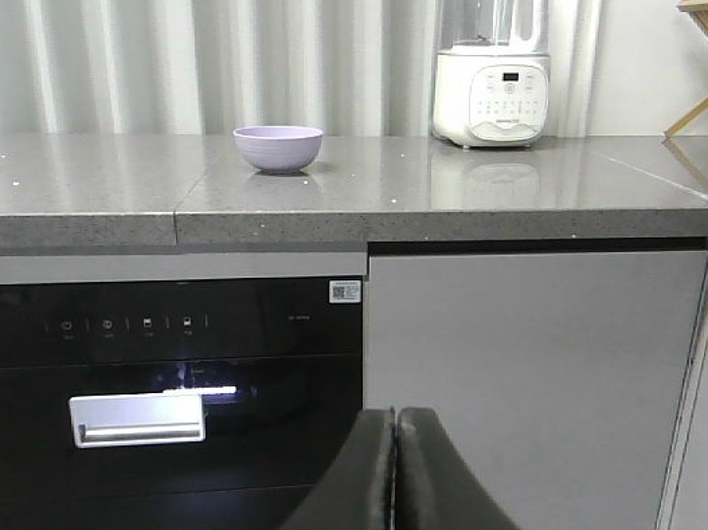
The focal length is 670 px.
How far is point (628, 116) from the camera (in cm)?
145.6
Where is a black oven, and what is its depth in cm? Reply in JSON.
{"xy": [155, 420], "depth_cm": 88.8}
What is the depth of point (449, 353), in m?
0.90
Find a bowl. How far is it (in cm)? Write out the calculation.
Location: (272, 148)
Edge pixels: (239, 149), (319, 149)
Apparent span = 319 − 239 = 80 px
True span ≈ 11.5 cm
Depth = focal length × true span ÷ apparent span = 670 × 11.5 ÷ 80 = 96.3 cm
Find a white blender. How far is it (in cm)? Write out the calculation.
Location: (493, 58)
Edge pixels: (435, 69), (547, 69)
Apparent span = 547 − 435 = 112 px
True span ≈ 21.0 cm
Depth = focal length × true span ÷ apparent span = 670 × 21.0 ÷ 112 = 125.6 cm
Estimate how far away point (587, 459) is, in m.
1.00
